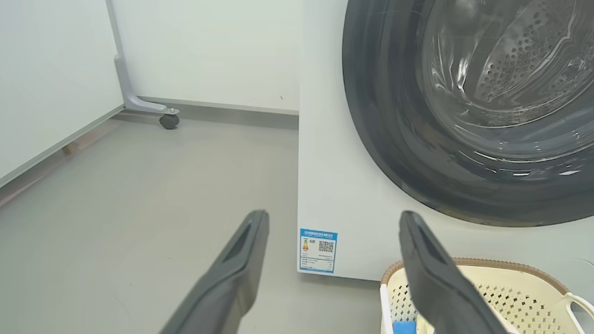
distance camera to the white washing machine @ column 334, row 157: 48.7 centimetres.
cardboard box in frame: No.
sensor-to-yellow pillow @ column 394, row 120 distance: Not in the image.
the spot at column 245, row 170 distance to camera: 97.8 centimetres.
